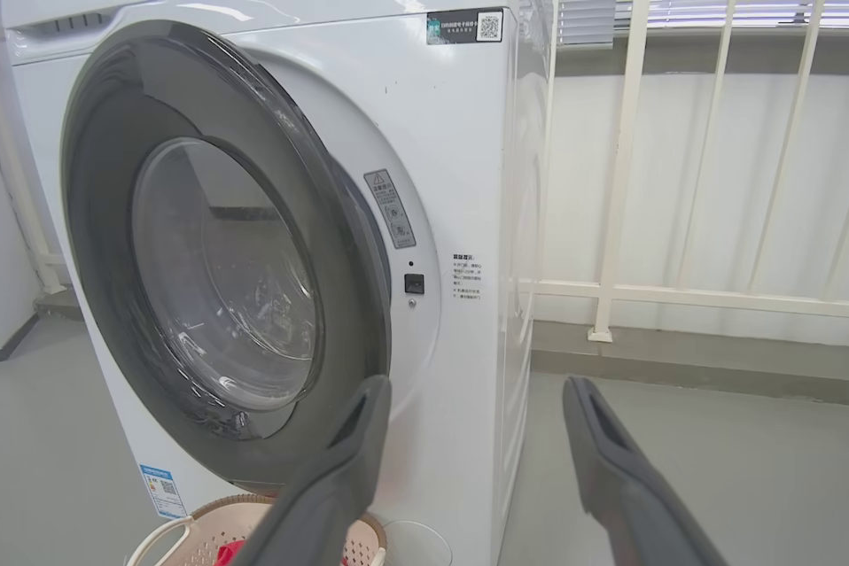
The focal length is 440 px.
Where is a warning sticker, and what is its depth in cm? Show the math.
Pixel: (378, 180)
Endpoints: (375, 171), (407, 246)
Size in the image = √((407 - 375)² + (246 - 171)²) = 82 px
True size ≈ 8.1 cm
Depth = focal length · true size / size in the image = 440 · 8.1 / 82 = 43.5 cm
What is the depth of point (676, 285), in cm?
119.2
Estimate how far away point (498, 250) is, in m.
0.42
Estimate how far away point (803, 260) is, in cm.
114.4
